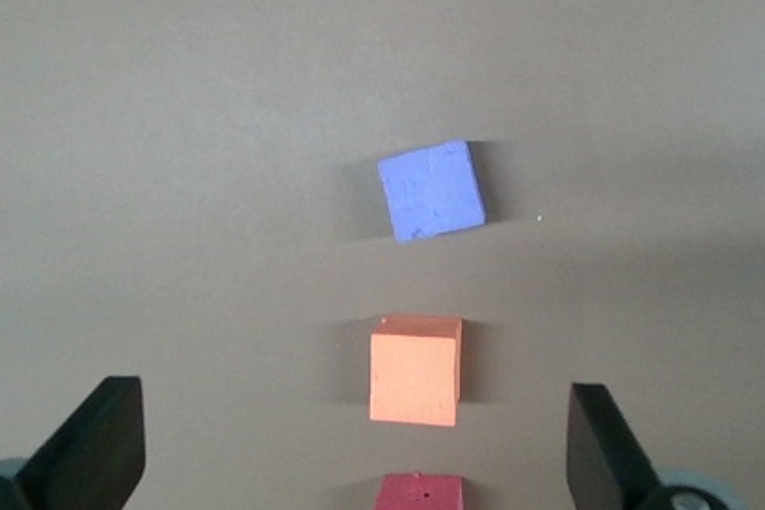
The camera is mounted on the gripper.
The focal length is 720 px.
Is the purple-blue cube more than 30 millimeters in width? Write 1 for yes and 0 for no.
1
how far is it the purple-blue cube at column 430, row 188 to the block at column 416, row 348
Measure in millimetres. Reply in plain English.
It's about 109 millimeters.
